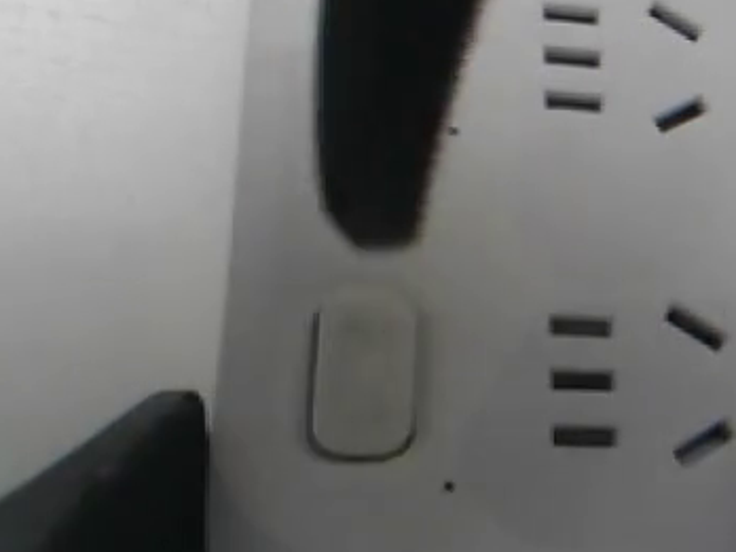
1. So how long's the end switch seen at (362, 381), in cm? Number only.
1.9
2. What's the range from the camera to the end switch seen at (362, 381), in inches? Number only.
4.6
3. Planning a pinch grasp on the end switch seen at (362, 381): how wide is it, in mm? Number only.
12
